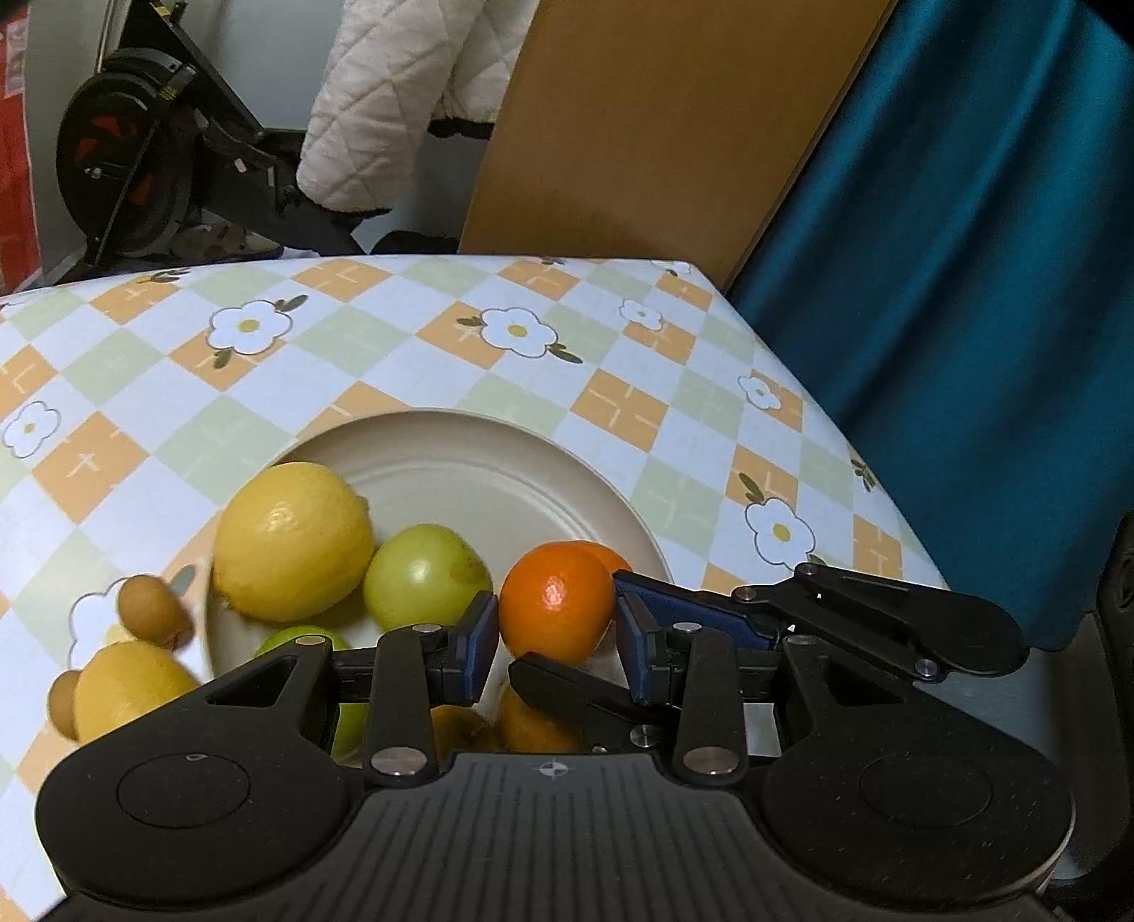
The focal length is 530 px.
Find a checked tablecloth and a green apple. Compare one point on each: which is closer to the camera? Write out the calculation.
Checked tablecloth: at (624, 404), depth: about 34.2 cm
Green apple: at (424, 579), depth: about 17.5 cm
Compare the depths: 17.5 < 34.2
Closer: green apple
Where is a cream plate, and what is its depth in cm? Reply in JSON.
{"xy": [495, 467], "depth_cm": 25.9}
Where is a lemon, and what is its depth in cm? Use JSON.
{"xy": [290, 538], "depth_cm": 16.2}
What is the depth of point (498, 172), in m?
0.496
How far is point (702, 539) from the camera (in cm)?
29.3
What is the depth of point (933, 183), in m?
0.360
